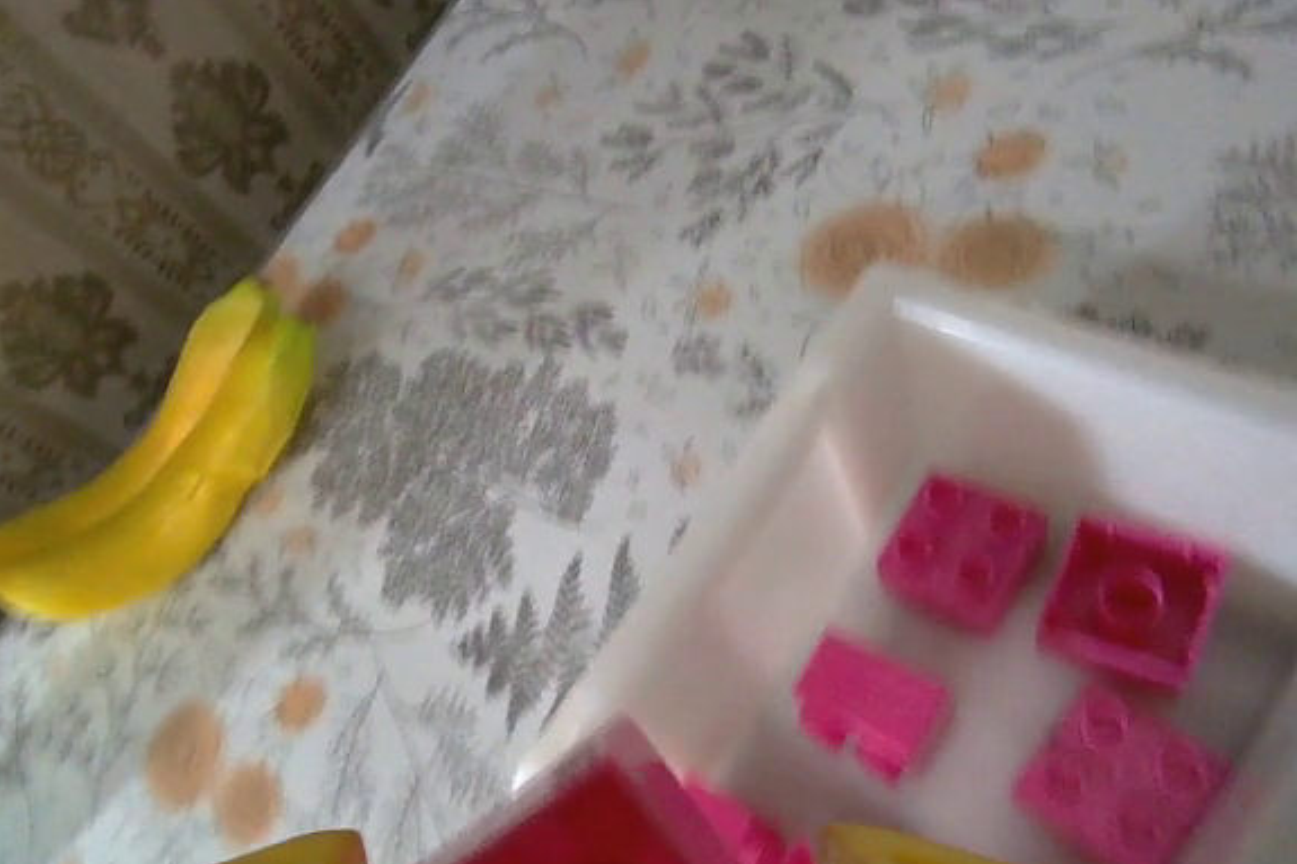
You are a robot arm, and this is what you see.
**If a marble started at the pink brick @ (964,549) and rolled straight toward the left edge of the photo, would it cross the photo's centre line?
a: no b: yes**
b

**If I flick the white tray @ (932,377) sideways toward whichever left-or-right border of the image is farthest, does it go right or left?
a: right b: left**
b

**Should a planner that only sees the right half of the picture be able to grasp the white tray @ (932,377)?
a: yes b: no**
a

